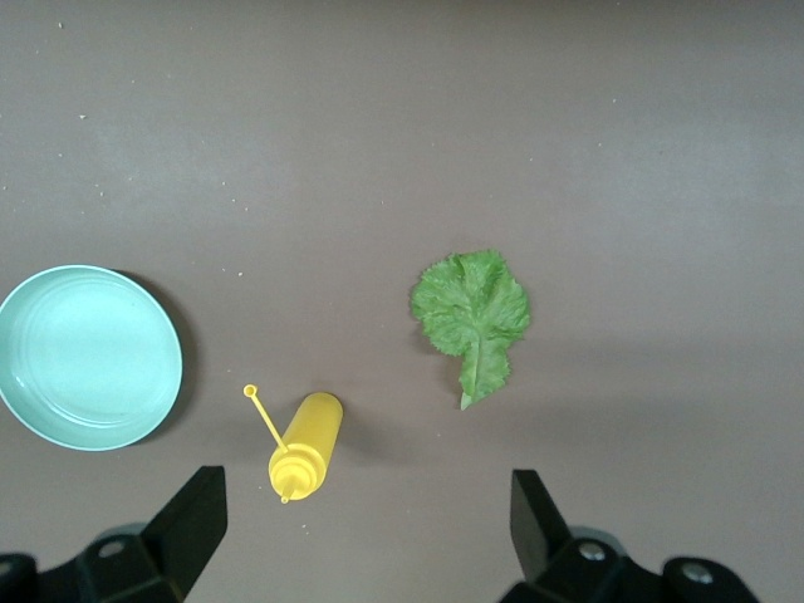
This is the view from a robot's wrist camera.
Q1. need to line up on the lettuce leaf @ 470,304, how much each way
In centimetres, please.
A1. Translate 8.3cm right and 1.8cm up.

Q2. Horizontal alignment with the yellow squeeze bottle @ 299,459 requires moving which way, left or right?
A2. I'd say left.

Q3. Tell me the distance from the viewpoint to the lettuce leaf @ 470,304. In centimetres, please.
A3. It's roughly 51.2cm from the lens.

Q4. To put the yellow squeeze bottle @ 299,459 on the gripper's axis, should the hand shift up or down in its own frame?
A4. It's down.

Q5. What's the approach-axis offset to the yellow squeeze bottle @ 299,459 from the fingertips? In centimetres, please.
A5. 21.6cm more.

